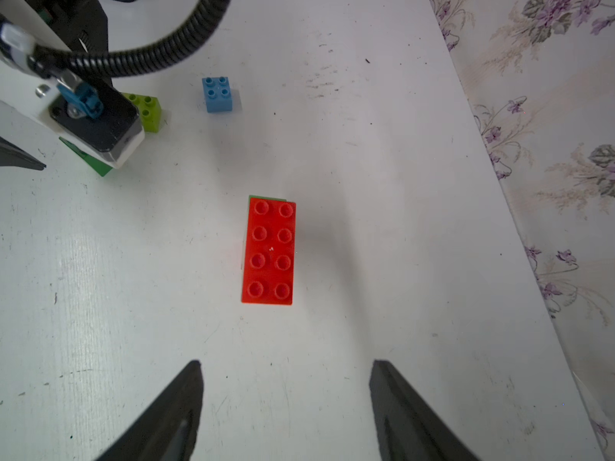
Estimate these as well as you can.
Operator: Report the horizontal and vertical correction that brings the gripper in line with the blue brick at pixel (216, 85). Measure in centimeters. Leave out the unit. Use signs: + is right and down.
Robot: -8.7, -9.3
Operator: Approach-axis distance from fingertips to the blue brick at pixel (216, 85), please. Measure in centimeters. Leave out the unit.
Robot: 29.4
